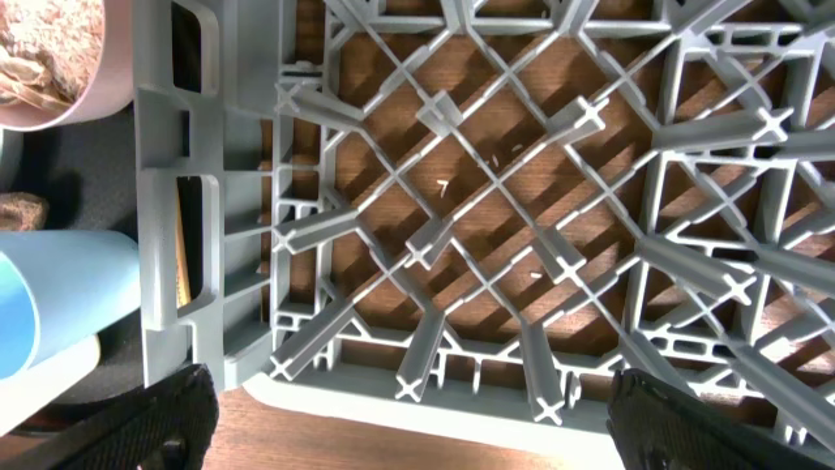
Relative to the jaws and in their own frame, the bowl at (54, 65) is 20.5 cm left, 5.9 cm up and 18.2 cm forward.
